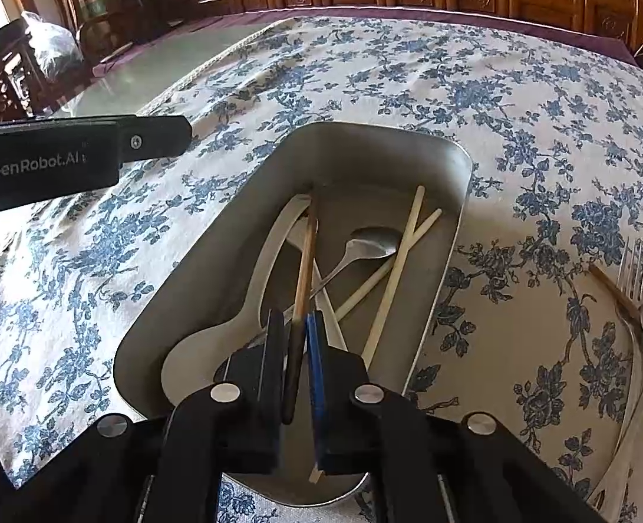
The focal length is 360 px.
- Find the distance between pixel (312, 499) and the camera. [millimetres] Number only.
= 142
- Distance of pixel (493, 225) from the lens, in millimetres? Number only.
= 227
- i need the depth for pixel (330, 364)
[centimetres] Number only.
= 9.6
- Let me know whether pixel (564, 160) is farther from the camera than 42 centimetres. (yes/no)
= no
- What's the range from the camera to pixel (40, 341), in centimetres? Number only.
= 21.5
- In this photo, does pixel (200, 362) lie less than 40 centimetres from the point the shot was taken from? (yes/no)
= yes
